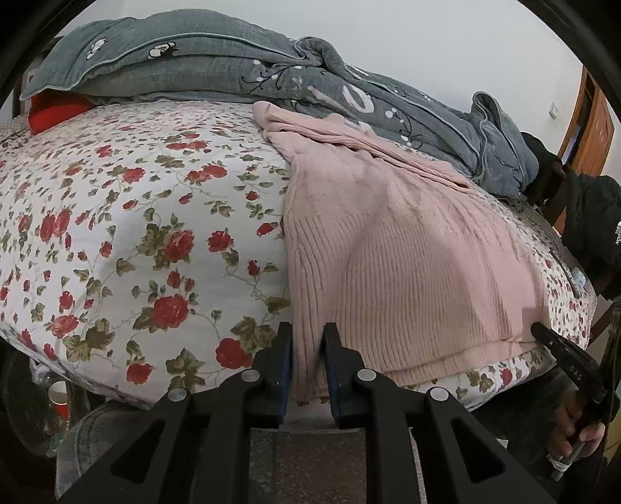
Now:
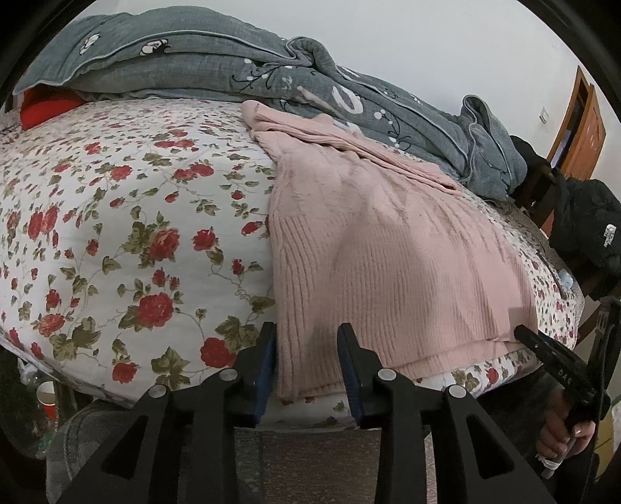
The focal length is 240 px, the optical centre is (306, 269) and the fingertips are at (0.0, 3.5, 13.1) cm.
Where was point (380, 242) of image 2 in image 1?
[395, 242]
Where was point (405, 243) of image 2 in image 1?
[420, 243]
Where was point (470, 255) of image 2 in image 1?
[485, 254]
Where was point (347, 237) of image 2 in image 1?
[362, 238]
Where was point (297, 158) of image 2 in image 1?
[311, 158]
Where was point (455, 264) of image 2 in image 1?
[470, 263]
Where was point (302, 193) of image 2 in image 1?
[317, 193]
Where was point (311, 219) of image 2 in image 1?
[325, 220]
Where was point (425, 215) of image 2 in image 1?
[439, 214]
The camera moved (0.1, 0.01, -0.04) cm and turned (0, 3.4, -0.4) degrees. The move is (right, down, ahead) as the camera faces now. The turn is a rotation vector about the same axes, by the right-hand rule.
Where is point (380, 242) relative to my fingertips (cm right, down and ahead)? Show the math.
Same point in image 1: (395, 242)
Lens distortion: small
Corrected for the turn = (395, 242) rotated by (0, -3.4, 0.4) degrees = (379, 243)
Shift in x = 379 - 380 = -1 px, too small to triangulate
Estimated depth ≈ 14.8 cm
Right of the camera ≈ 4.8 cm
Down from the camera ≈ -1.8 cm
From the fingertips = (right, down, depth) - fingertips = (4.8, -1.8, 14.8) - (0.0, 3.5, 13.1) = (4.8, -5.3, 1.7) cm
Would closing now pinch that exact spot? no
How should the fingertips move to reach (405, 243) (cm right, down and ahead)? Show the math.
Same point in image 1: (420, 243)
Lens distortion: small
Corrected for the turn = (420, 243) rotated by (0, -3.4, 0.4) degrees = (403, 244)
Shift in x = 403 - 405 = -2 px, too small to triangulate
Estimated depth ≈ 15.5 cm
Right of the camera ≈ 6.9 cm
Down from the camera ≈ -1.8 cm
From the fingertips = (right, down, depth) - fingertips = (6.9, -1.8, 15.5) - (0.0, 3.5, 13.1) = (6.9, -5.3, 2.4) cm
Would closing now pinch that exact spot? no
